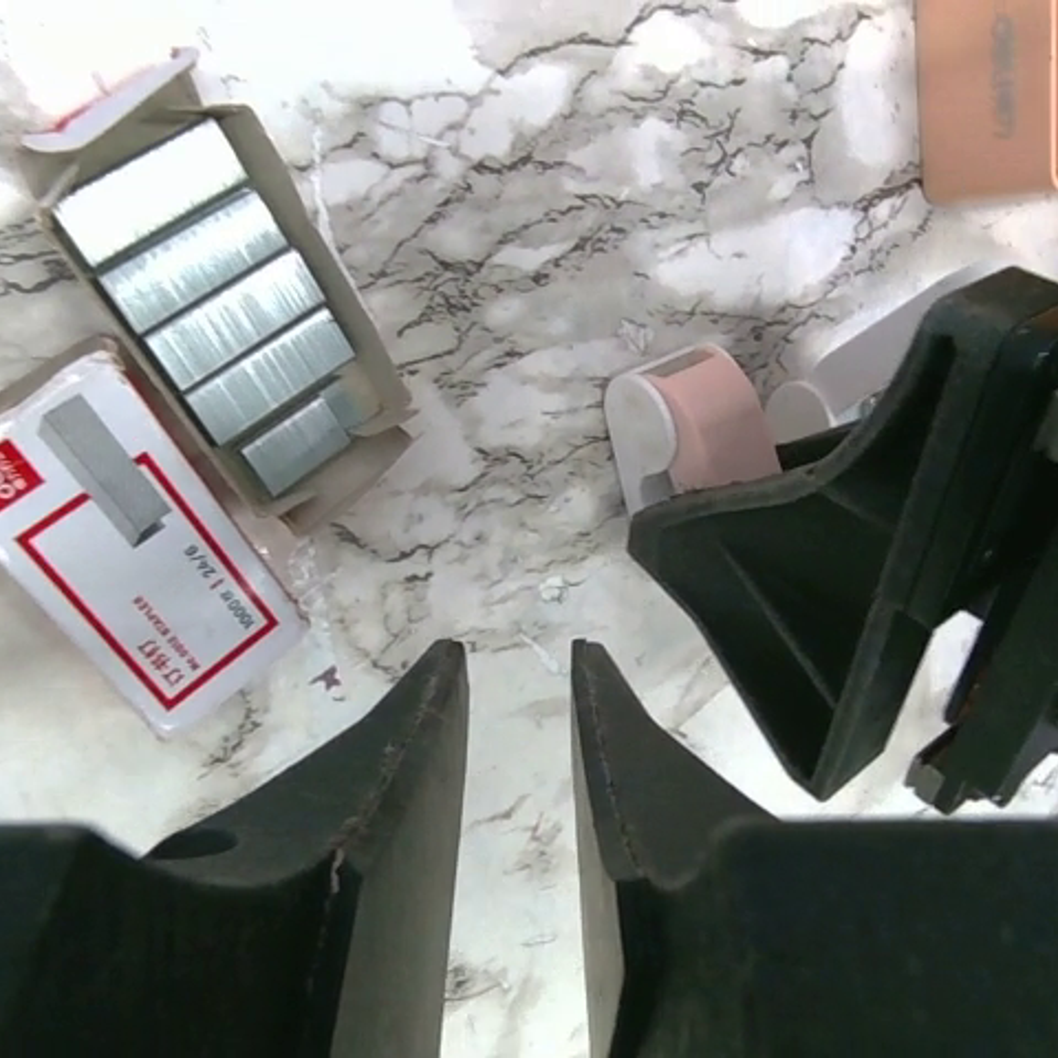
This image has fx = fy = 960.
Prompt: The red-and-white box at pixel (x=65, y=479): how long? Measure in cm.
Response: About 6.8 cm.

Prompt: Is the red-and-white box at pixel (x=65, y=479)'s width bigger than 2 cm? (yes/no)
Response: Yes.

